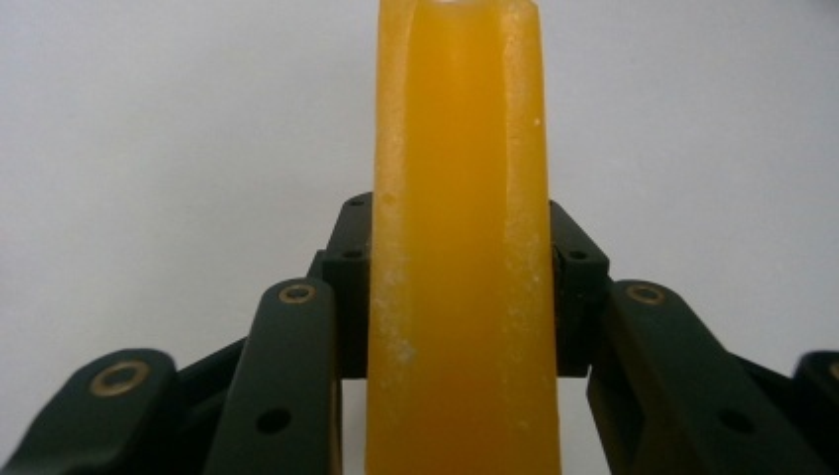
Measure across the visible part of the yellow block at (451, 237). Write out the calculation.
Physical size: about 3.2 cm
Edge pixels: (374, 237), (549, 237)
Size in the image = 549 - 374 = 175 px
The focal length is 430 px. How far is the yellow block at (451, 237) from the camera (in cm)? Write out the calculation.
Depth = focal length * physical size / size in the image = 430 * 3.2 / 175 = 7.9 cm
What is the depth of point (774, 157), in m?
0.198
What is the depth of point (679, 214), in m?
0.187
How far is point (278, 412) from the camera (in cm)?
5.3
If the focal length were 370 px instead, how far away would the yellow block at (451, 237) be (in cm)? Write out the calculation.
Depth = focal length * physical size / size in the image = 370 * 3.2 / 175 = 6.8 cm
